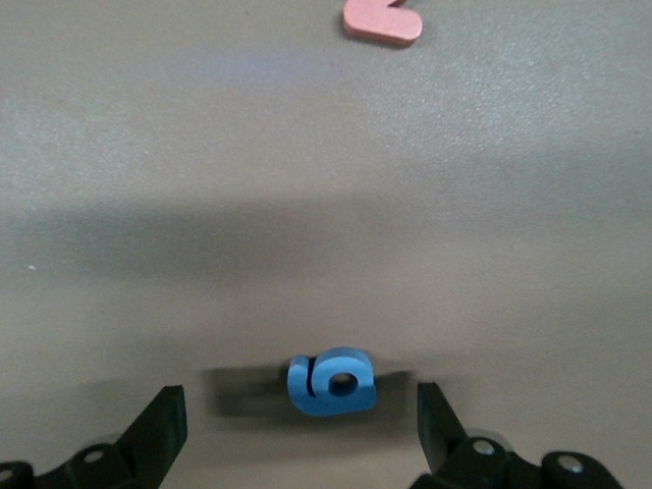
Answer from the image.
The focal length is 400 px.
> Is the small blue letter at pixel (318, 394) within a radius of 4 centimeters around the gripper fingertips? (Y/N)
Y
